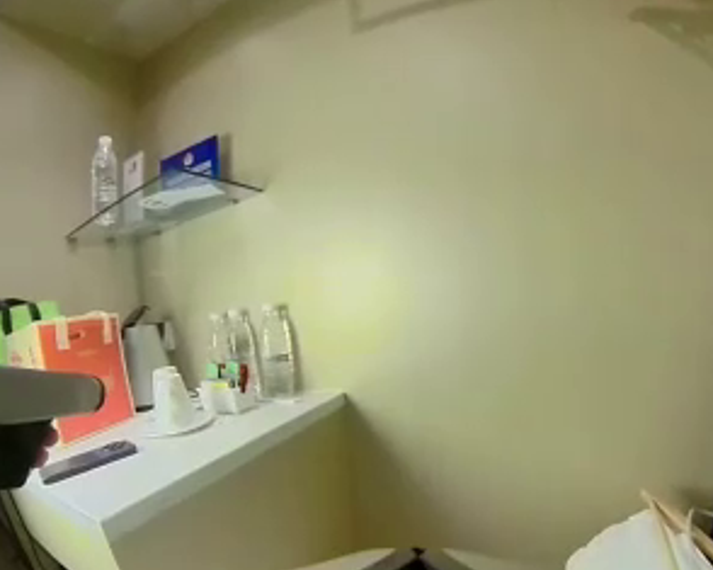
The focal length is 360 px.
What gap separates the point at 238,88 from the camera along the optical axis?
0.976m

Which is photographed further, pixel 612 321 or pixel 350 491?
pixel 350 491

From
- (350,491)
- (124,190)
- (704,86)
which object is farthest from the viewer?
(124,190)

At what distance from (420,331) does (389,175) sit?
0.328 metres

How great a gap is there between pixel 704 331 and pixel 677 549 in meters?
0.382

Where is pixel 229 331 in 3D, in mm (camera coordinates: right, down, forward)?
(-328, 111, 933)

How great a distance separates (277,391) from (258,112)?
702mm

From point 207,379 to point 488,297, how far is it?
0.618 meters

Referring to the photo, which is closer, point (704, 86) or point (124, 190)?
point (704, 86)

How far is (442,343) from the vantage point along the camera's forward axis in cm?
70.4

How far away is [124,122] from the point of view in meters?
1.159

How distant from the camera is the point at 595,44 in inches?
22.44

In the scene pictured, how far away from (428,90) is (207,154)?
0.576 meters

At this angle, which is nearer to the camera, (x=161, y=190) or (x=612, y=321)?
(x=612, y=321)

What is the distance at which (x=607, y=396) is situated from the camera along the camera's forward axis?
21.59 inches

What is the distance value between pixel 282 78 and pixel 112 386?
833 millimetres

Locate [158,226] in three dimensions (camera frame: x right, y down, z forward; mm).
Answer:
(-587, -185, 1072)

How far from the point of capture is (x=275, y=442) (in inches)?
23.69

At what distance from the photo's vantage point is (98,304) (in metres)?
1.035

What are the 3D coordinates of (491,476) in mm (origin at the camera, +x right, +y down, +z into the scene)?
(272, 392, 649)

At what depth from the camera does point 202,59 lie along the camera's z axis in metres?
1.057

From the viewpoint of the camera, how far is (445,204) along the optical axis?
707mm

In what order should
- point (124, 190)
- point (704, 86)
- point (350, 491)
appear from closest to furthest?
point (704, 86), point (350, 491), point (124, 190)
